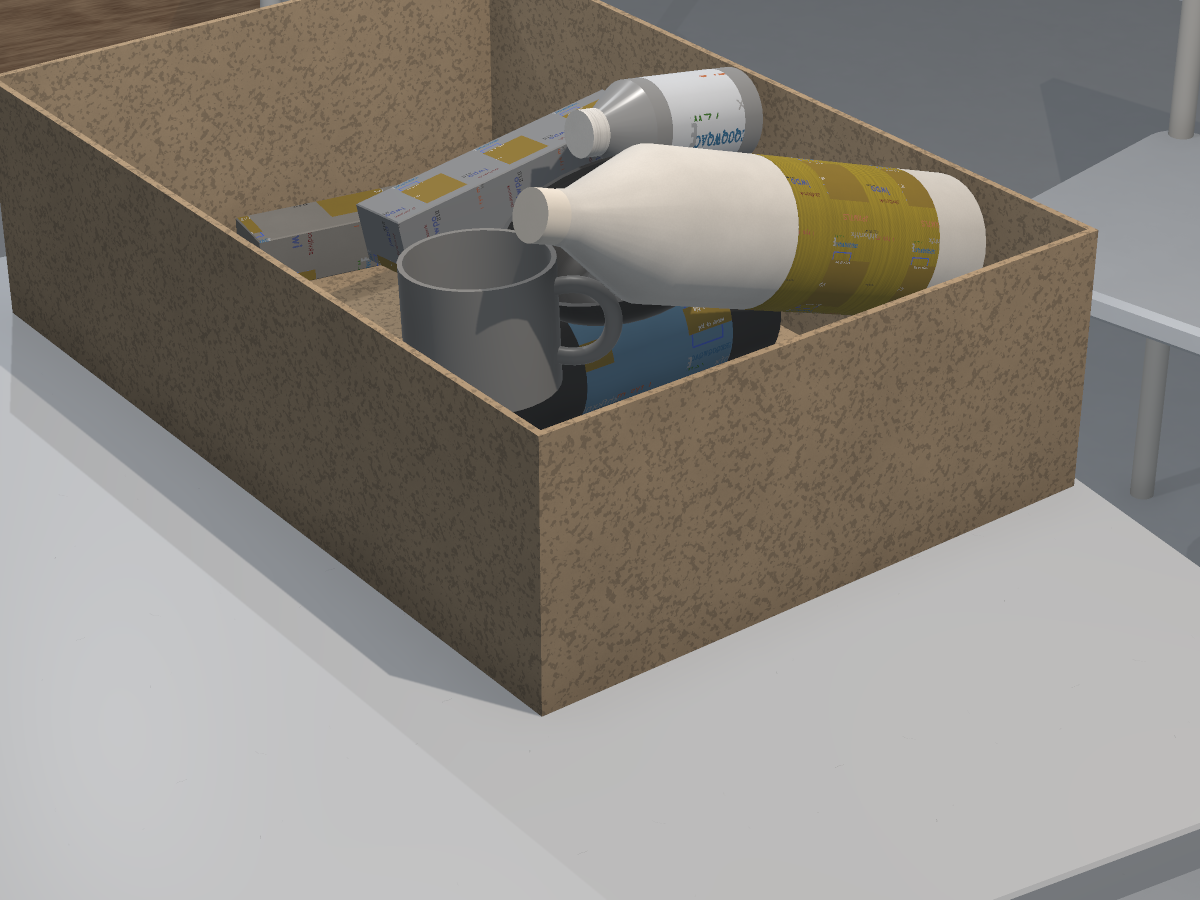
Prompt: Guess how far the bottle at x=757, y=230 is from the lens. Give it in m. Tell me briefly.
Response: I'd estimate 1.55 m.

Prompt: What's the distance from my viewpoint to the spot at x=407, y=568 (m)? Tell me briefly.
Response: Estimated at 1.58 m.

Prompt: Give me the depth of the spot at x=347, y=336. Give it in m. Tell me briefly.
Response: Roughly 1.55 m from the viewpoint.

